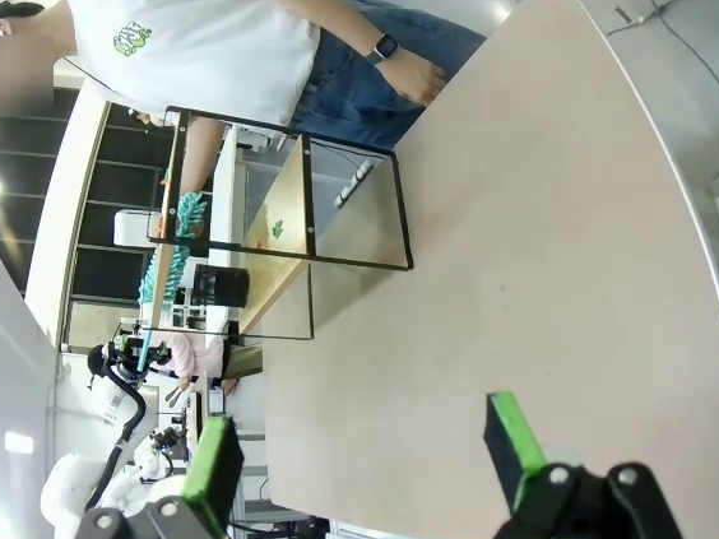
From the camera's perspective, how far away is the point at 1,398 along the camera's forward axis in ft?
10.23

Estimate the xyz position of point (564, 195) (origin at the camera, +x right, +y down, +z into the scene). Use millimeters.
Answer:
(199, -72, 412)

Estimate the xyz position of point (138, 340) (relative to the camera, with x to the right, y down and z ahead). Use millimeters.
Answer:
(-536, 173, 1012)

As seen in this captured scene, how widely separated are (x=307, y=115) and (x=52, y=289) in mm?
5813

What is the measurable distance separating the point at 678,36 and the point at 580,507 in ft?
4.74

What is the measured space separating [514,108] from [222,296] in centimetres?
64.2

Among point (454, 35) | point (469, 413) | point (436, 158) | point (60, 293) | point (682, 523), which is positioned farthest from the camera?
point (60, 293)

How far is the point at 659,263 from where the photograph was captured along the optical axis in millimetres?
313

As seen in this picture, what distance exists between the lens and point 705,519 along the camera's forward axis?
23.4cm

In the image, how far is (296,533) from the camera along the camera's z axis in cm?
248.3

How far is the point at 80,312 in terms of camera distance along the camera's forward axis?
17.723ft

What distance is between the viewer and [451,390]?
21.29 inches

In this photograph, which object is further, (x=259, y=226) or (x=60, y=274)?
(x=60, y=274)

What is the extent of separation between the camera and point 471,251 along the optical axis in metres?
0.53

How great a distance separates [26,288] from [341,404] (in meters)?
6.07

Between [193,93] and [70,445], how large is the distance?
6.00 meters

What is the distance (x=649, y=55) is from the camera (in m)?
1.07

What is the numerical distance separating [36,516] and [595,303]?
5.49 meters

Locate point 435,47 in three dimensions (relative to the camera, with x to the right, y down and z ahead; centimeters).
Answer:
(14.8, -42.7, 80.4)

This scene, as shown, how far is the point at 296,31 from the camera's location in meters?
0.72

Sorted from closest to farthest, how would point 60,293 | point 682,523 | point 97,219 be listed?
point 682,523
point 60,293
point 97,219

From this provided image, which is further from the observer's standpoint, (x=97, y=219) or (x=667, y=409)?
(x=97, y=219)

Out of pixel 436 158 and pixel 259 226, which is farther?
pixel 259 226
